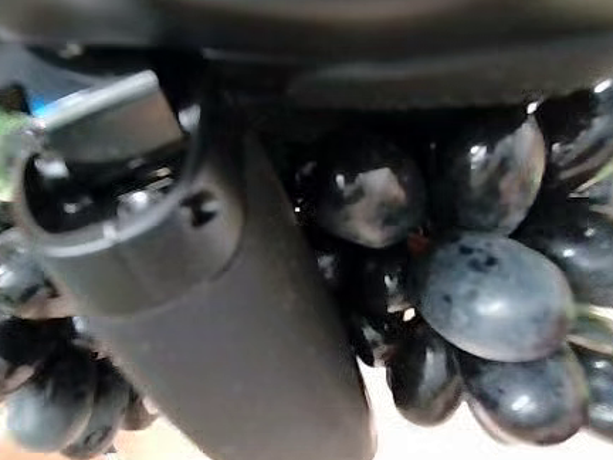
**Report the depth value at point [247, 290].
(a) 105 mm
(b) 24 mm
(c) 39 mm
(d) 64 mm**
d

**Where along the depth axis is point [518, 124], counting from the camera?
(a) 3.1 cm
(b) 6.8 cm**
b

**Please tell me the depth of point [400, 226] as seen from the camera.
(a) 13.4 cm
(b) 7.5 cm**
b

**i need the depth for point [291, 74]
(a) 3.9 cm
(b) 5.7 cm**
b

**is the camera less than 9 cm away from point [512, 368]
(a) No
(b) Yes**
b

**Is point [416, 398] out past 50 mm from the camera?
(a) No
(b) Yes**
b

